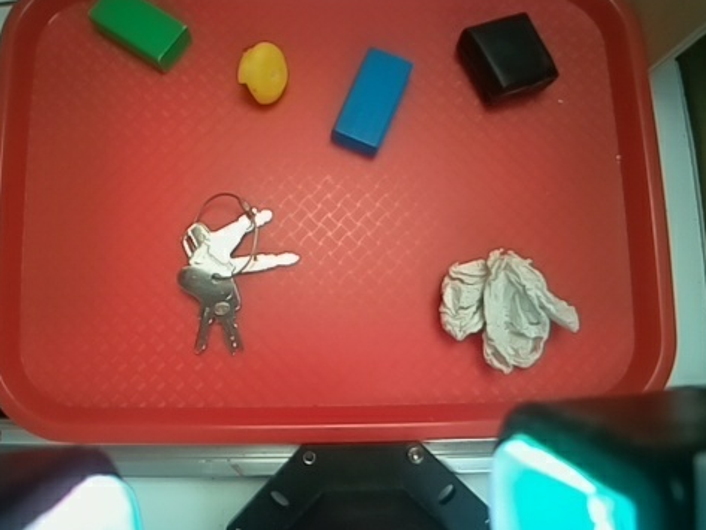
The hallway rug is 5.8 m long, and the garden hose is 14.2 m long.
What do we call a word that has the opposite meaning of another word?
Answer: It is called an antonym.
Distance between the surface at (403,136) and the spot @ (509,308) please
Use mm.
Answer: The distance is about 124 millimeters.
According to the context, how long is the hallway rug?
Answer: The hallway rug is 5.8 m long.
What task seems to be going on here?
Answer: Picking up or sorting small objects
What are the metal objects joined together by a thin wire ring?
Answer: A bunch of keys
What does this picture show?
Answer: A red tray seen from above holds green, blue and black blocks, a small yellow object, a set of keys and a crumpled whitish item, with parts of a gripper at the bottom edge.
